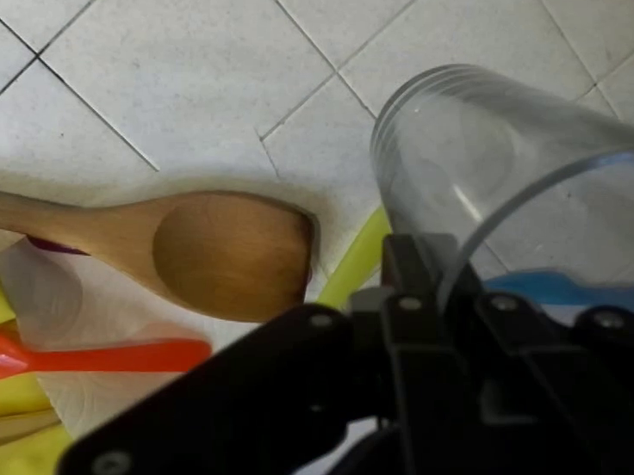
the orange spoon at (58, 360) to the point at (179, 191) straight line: 4.3 inches
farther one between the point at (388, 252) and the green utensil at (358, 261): the green utensil at (358, 261)
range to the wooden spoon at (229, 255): 13.6 inches
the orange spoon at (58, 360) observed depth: 13.1 inches
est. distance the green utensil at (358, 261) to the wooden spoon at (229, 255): 3.1 inches
